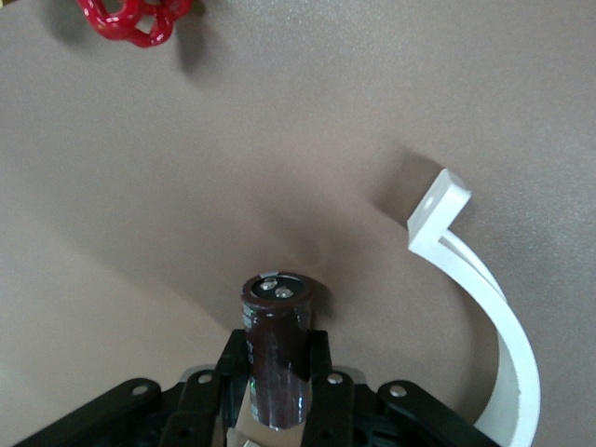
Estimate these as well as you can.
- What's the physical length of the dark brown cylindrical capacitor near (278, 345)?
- 66mm.
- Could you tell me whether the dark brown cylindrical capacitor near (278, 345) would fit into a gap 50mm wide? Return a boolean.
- True
